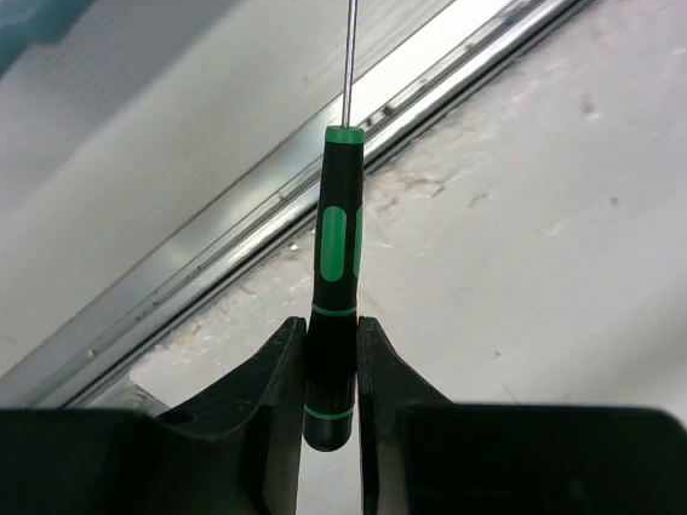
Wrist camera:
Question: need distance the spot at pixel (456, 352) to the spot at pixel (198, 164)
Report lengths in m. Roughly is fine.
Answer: Roughly 0.19 m

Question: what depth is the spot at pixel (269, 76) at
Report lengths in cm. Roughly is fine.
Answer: Roughly 22 cm

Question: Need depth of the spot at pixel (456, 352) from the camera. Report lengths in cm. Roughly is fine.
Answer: Roughly 30 cm

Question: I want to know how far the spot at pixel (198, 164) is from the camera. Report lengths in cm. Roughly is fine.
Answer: Roughly 23 cm

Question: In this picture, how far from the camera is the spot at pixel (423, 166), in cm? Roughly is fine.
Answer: Roughly 24 cm

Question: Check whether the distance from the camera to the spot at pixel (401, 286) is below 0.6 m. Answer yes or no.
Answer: Yes

